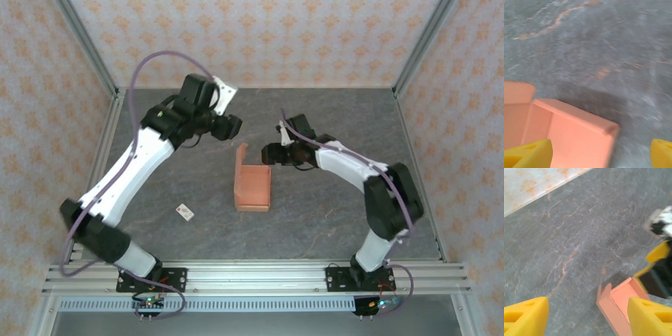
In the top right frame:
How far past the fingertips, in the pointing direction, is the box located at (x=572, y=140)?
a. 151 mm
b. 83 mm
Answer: b
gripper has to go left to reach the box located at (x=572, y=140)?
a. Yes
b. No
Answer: a
